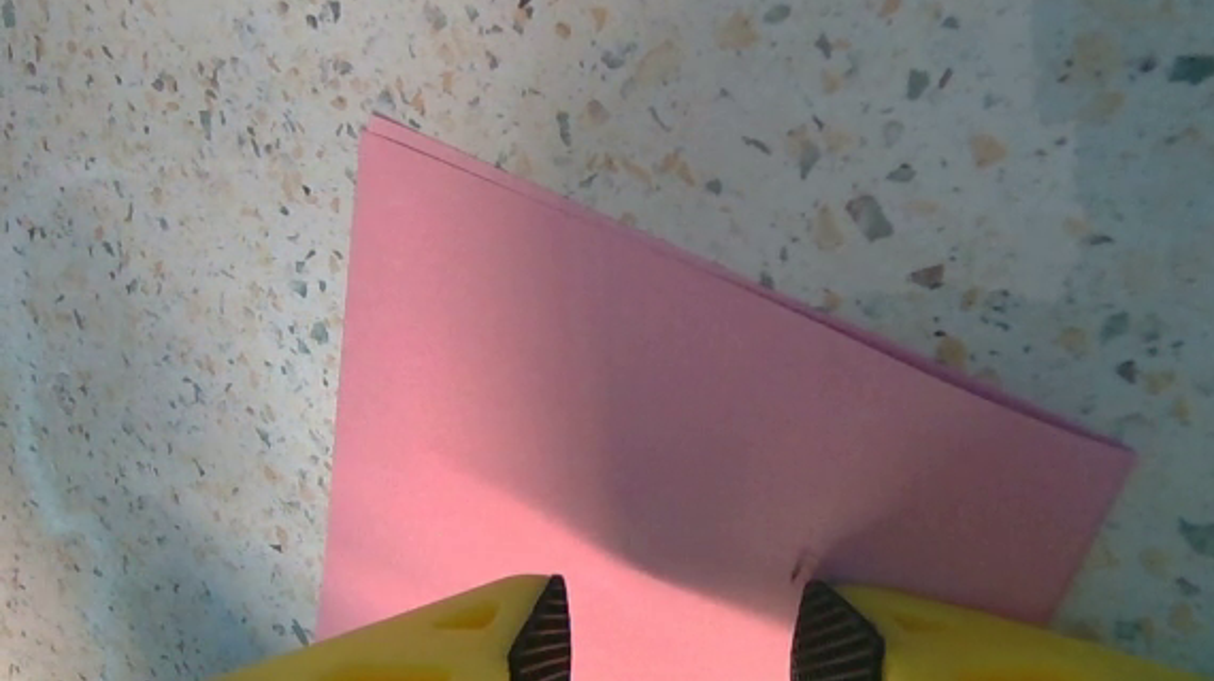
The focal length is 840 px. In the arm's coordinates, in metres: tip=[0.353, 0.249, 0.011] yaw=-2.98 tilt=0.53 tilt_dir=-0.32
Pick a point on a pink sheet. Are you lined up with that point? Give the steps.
Pink sheet: pixel (576, 403)
Where the gripper would land: (715, 595)
Gap right in the image ≈ -0.019 m
Gap up in the image ≈ 0.021 m
Image right, in the arm's axes = (cos(yaw), sin(yaw)) = (cos(-2.98), sin(-2.98)) = (-0.987, -0.161)
Image up, in the arm's axes = (-sin(yaw), cos(yaw)) = (0.161, -0.987)
Move = gap right * image right + gap up * image up = -0.019 * (-0.987, -0.161) + 0.021 * (0.161, -0.987) = (0.022, -0.018) m
New position = tip + move = (0.353, 0.249) + (0.022, -0.018) = (0.375, 0.231) m
Distance to move = sqrt(0.022^2 + (-0.018)^2) = 0.028 m
Lined up (within 0.02 m)? 0.028 >= 0.02, so no
